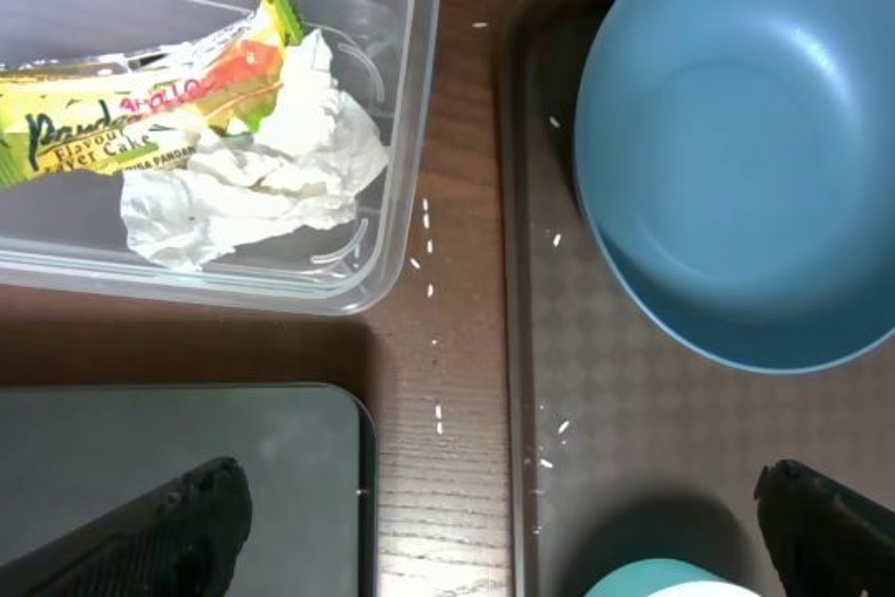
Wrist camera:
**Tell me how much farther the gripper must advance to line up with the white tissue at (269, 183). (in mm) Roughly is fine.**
About 134 millimetres.

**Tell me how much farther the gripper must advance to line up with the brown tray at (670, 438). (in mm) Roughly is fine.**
About 152 millimetres.

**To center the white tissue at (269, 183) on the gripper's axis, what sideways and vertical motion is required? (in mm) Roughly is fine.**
Left by 89 millimetres and up by 21 millimetres.

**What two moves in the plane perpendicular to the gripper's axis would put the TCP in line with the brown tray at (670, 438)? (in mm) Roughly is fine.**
Right by 89 millimetres and down by 119 millimetres.

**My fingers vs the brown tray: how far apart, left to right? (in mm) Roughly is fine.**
Right by 89 millimetres.

